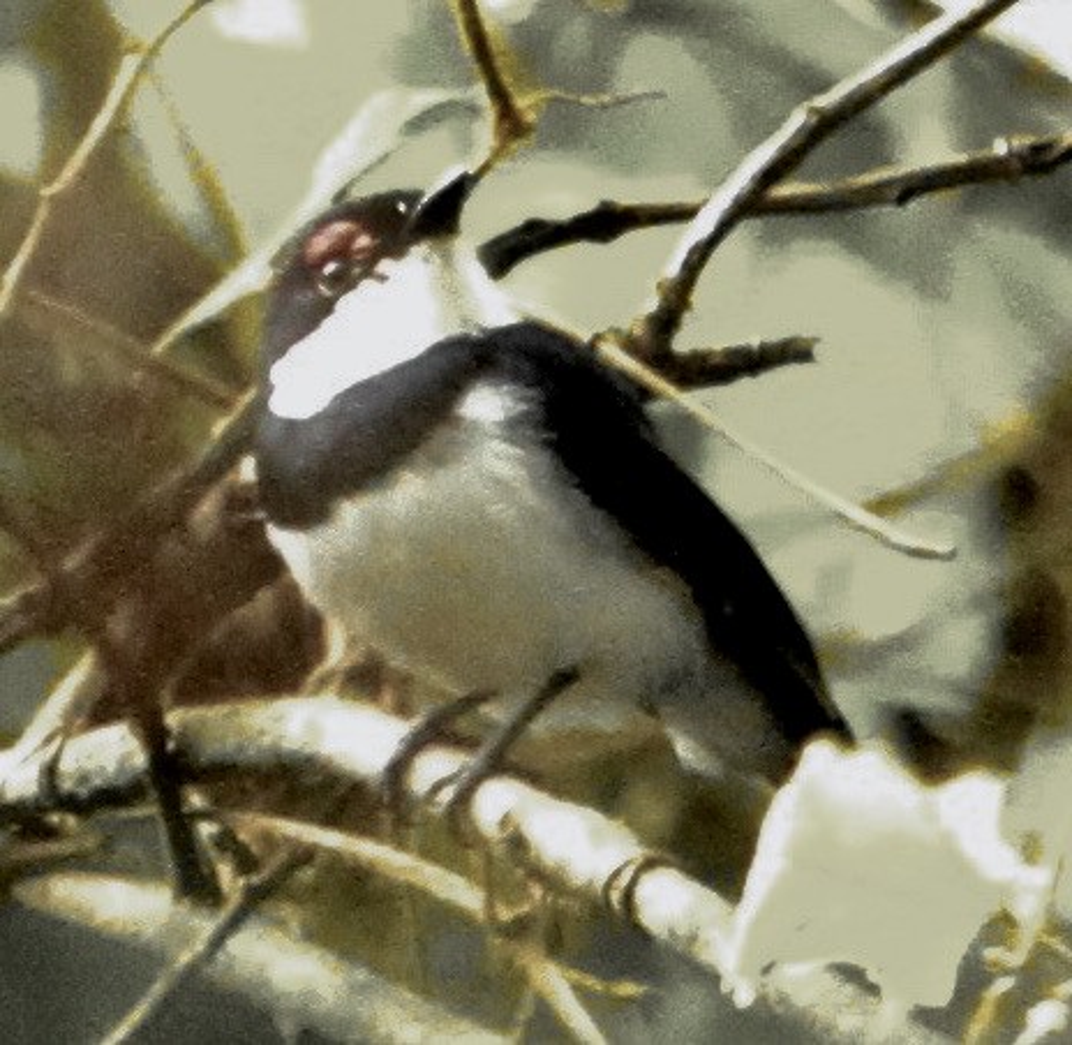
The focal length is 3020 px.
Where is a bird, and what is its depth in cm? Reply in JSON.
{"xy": [509, 500], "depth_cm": 32.9}
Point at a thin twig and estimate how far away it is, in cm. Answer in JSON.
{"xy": [772, 461], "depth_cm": 32.8}
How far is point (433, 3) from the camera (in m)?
0.336
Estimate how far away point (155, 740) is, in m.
0.324
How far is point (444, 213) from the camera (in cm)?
33.1
